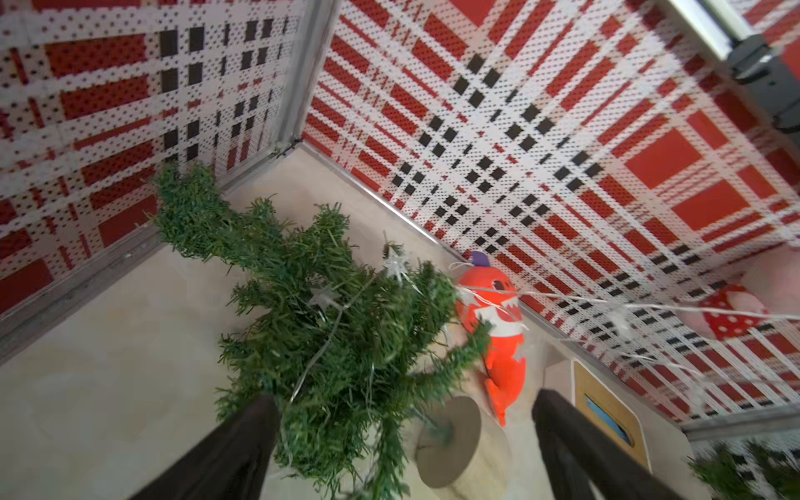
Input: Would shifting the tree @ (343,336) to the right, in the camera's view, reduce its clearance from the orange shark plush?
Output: yes
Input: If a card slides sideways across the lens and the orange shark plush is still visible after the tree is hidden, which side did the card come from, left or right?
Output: left
